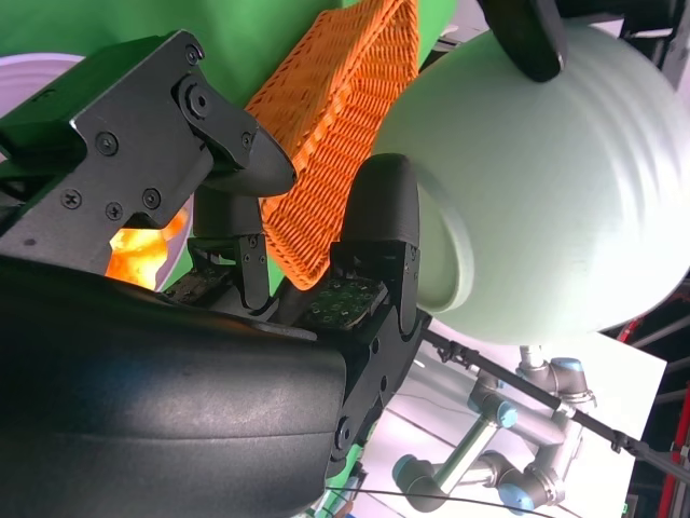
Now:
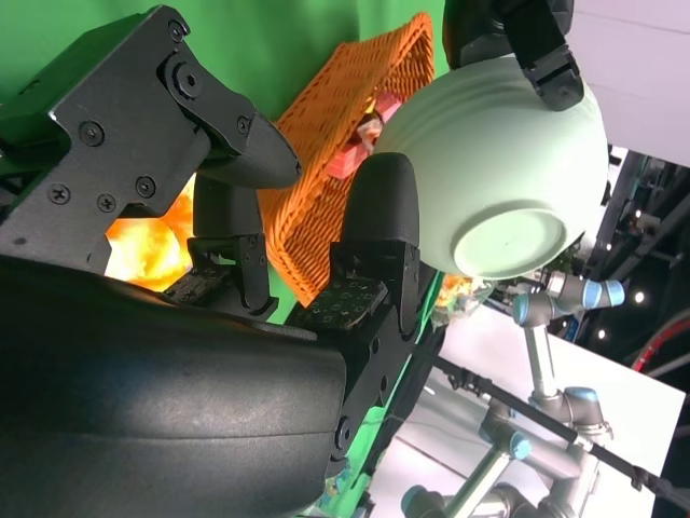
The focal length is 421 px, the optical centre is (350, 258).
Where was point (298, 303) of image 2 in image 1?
[285, 279]
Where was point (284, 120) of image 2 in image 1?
[265, 90]
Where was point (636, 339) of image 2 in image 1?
hidden
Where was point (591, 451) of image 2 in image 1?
[573, 417]
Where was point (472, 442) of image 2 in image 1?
[461, 412]
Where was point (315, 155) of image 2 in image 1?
[296, 126]
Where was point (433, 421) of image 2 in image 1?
[423, 393]
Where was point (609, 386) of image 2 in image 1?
[594, 357]
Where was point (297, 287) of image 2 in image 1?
[281, 259]
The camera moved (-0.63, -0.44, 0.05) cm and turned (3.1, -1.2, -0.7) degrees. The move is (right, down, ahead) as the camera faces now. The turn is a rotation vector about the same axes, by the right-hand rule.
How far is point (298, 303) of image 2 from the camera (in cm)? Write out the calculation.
Same point in image 1: (285, 279)
Lens distortion: small
Without the rotation = (285, 279) rotated by (-3.1, 1.2, 0.7) degrees = (293, 301)
Parallax in x = 293 - 298 = -5 px, too small to triangulate
Depth by eye ≈ 56.9 cm
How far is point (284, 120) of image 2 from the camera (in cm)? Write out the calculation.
Same point in image 1: (265, 90)
Lens distortion: small
Without the rotation = (265, 90) rotated by (-3.1, 1.2, 0.7) degrees = (278, 116)
Parallax in x = 278 - 284 = -6 px, too small to triangulate
Depth by eye ≈ 39.2 cm
